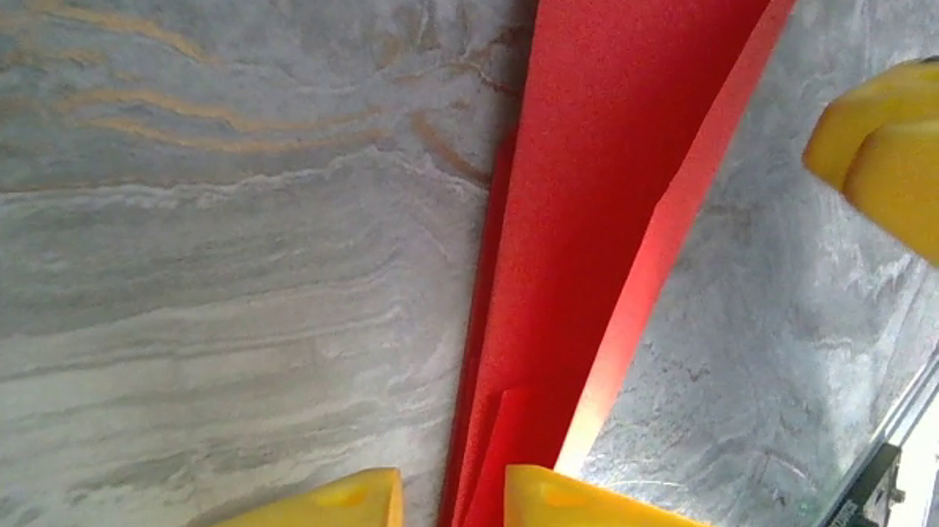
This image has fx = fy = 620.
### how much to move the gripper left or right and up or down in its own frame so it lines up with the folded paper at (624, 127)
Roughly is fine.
right 4 cm, up 4 cm

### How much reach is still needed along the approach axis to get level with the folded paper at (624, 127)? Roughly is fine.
about 6 cm

